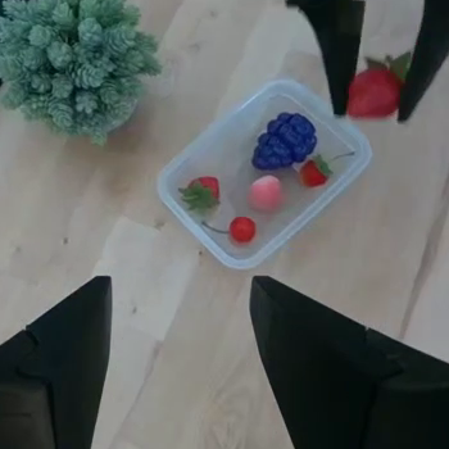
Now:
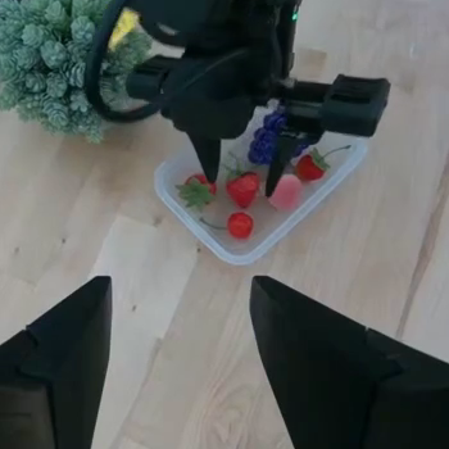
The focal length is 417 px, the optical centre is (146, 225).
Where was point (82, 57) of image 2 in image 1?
[89, 58]
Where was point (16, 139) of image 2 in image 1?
[19, 139]
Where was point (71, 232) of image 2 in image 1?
[73, 233]
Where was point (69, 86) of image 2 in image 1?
[75, 87]
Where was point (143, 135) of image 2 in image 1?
[146, 138]
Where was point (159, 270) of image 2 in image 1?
[160, 272]
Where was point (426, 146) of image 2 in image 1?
[429, 155]
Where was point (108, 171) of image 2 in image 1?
[111, 173]
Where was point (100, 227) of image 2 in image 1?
[102, 229]
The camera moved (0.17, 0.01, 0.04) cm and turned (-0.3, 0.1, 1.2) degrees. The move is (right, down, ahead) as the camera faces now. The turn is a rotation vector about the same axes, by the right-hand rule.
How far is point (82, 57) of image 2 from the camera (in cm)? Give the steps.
Match in image 1: (89, 58)
Lens distortion: small
Without the rotation = (89, 58) rotated by (0.3, -0.1, -1.2) degrees = (85, 57)
Disparity in x = 85 − 82 = 3 px, too small to triangulate
Depth by eye ≈ 34.4 cm
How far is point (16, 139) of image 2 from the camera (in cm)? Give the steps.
Match in image 1: (19, 139)
Lens distortion: small
Without the rotation = (19, 139) rotated by (0.3, -0.1, -1.2) degrees = (16, 139)
Disparity in x = 16 − 16 = 0 px, too small to triangulate
Depth by eye ≈ 47.3 cm
